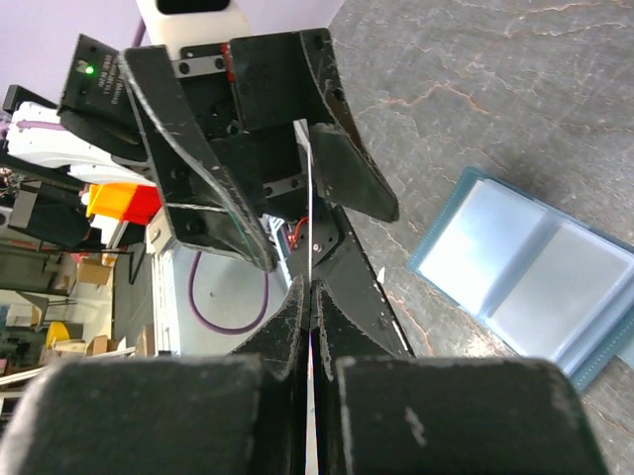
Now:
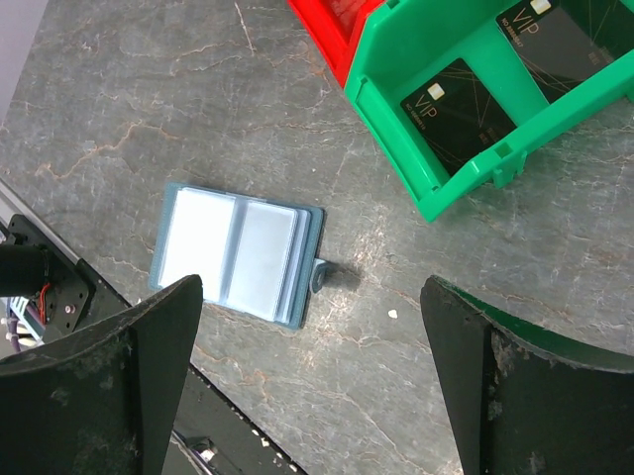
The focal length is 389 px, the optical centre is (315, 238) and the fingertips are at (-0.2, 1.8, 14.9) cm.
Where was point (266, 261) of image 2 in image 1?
[562, 301]
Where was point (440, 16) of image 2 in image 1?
out of view
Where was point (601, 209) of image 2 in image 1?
out of view
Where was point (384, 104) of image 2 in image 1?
out of view
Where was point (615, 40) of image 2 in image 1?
out of view
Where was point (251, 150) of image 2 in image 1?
[588, 156]
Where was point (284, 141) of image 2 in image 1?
out of view
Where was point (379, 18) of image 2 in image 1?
out of view
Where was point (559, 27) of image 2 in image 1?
out of view
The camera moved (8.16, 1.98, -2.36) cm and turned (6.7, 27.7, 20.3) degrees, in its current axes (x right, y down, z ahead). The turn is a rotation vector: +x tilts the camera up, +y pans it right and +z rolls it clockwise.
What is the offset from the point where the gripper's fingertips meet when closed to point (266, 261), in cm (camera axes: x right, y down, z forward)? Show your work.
Match in image 1: (562, 301)
Lens distortion: small
Corrected for the turn = (562, 301) rotated by (-6.7, -27.7, -20.3) degrees = (364, 288)
Shift in x = 364 - 266 = 98 px
Pixels from centre = 364 - 315 = 49 px
Depth = (focal length * move right - pixels from centre * move ahead) / shift = (389 * 8.16 - 49 * (-2.36)) / 98 = (3174.24 - (-115.64)) / 98 = 3289.88 / 98 = 33.6 cm
Right of the camera = (x - centre x) * depth / focal length = (266 - 315) * 33.6 / 389 = -4.2 cm
Down from the camera = (y - centre y) * depth / focal length = (261 - 238) * 33.6 / 389 = 2.0 cm
Offset = (right, down, depth) - fingertips = (-4.2, 2.0, 33.6) - (-0.2, 1.8, 14.9) = (-4.0, 0.2, 18.7) cm
Would the fingertips close on that exact spot? no
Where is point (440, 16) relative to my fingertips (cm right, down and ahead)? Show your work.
Match in image 1: out of view, so can't triangulate
Depth by eye: about 25.0 cm
Right of the camera: about 8.1 cm
Down from the camera: about -14.5 cm
Offset = (right, down, depth) - fingertips = (8.1, -14.5, 25.0) - (-0.2, 1.8, 14.9) = (8.3, -16.3, 10.1) cm
Would the fingertips close on that exact spot? no
